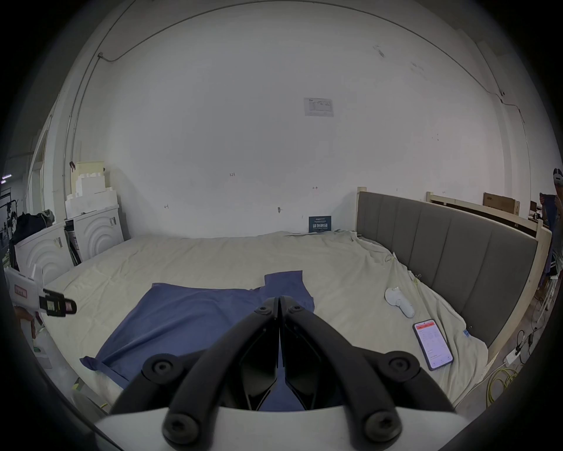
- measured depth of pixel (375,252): 28.2 in
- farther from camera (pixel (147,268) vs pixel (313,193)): pixel (313,193)
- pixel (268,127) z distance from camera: 42.6 in
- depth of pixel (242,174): 46.0 in
